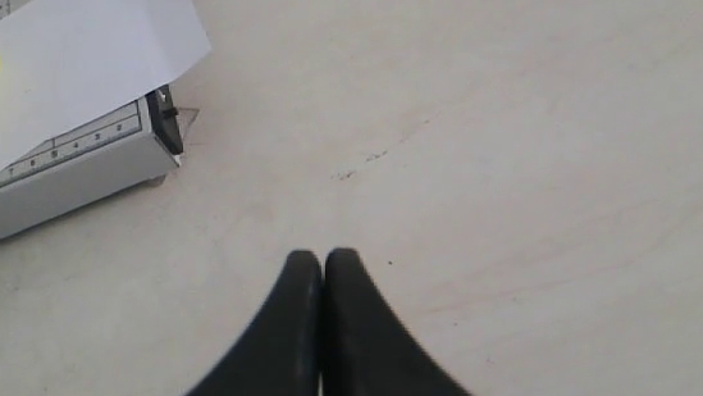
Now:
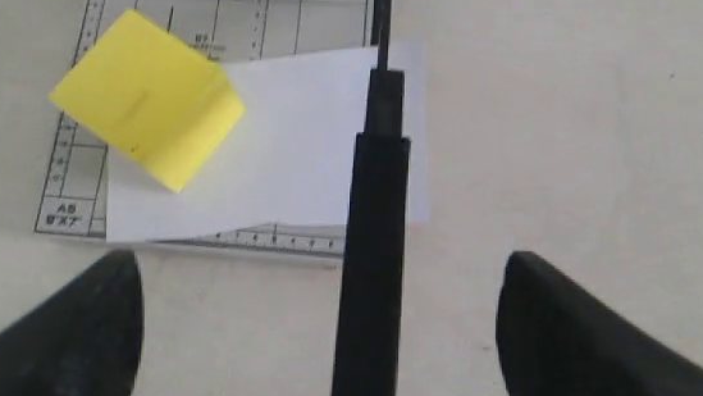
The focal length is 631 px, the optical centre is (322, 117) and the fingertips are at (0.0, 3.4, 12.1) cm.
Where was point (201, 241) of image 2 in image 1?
out of view
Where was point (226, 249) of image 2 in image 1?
[0, 189]
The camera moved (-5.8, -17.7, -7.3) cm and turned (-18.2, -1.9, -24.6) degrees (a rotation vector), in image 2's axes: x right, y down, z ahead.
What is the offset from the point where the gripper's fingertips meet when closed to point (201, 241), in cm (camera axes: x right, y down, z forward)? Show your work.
In image 1: out of view, so can't triangulate
Depth by eye ≈ 33.4 cm
Right of the camera = (x - centre x) · depth / focal length = (201 - 322) · 33.4 / 631 = -6.4 cm
Down from the camera = (y - centre y) · depth / focal length = (241 - 117) · 33.4 / 631 = 6.6 cm
From the fingertips = (right, down, depth) - fingertips = (-6.4, 6.6, 33.4) - (0.0, 3.4, 12.1) = (-6.4, 3.2, 21.3) cm
Is that point where the fingertips would close? no
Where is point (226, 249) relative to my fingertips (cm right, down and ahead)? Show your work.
In image 1: (0, 189)
Lens distortion: small
With the camera's turn undone = (0, 189) rotated by (18.2, 1.9, 24.6) degrees = (53, -150)
Shift in y = -150 - 249 = -399 px
Pixels from centre = -150 - 117 = -267 px
Depth = (focal length · move down - pixels from centre · move ahead) / shift = (631 · (-17.7) - (-267) · (-7.3)) / (-399) = (-11168.7 - 1949.1) / (-399) = -13117.8 / (-399) = 32.9 cm
Right of the camera = (x - centre x) · depth / focal length = (226 - 322) · 32.9 / 631 = -5.0 cm
Down from the camera = (y - centre y) · depth / focal length = (249 - 117) · 32.9 / 631 = 6.9 cm
From the fingertips = (right, down, depth) - fingertips = (-5.0, 6.9, 32.9) - (0.0, 3.4, 12.1) = (-5.0, 3.5, 20.8) cm
Is that point where the fingertips would close? no
